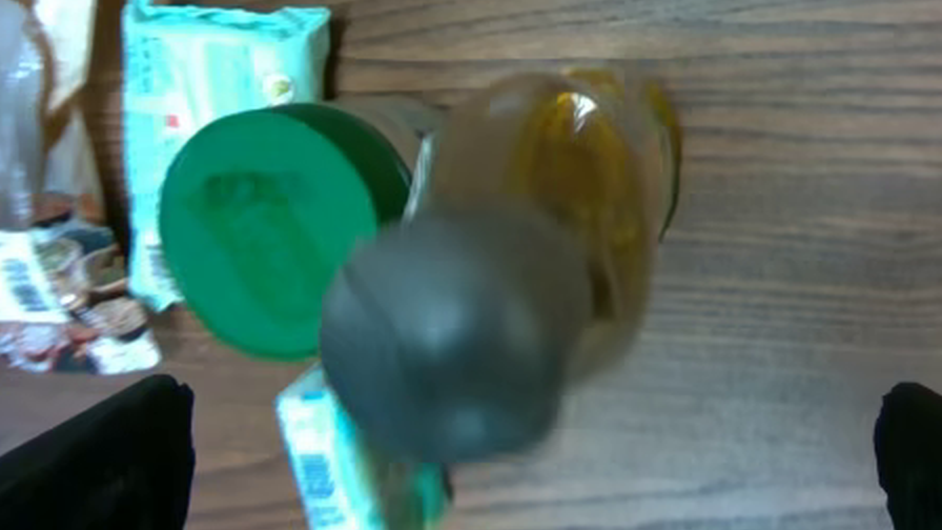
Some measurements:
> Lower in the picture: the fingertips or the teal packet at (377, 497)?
In the picture, the teal packet at (377, 497) appears lower than the fingertips.
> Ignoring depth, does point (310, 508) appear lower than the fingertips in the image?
Yes.
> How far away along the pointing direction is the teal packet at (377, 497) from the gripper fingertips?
About 8.5cm, forward only.
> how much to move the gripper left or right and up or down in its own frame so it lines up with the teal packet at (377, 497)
It's 5.7cm to the left and 12.0cm down.
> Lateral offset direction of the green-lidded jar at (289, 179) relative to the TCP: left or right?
Looks like left.
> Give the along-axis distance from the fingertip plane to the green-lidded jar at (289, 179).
Roughly 8.0cm ahead of the tips.
